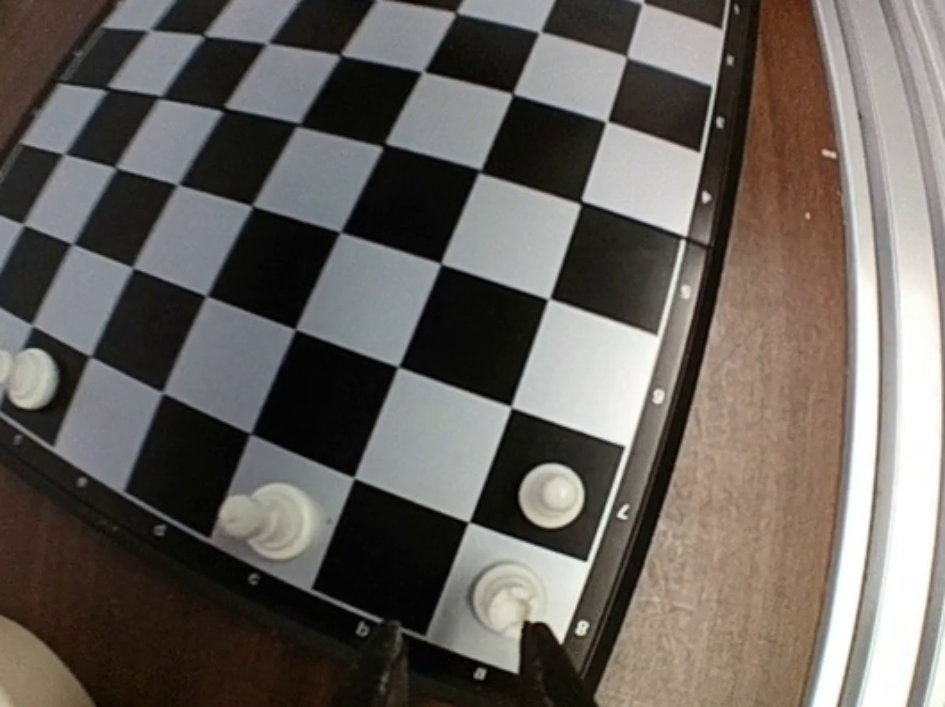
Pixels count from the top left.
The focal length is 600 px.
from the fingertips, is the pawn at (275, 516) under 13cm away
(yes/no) yes
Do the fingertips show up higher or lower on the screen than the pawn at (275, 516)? lower
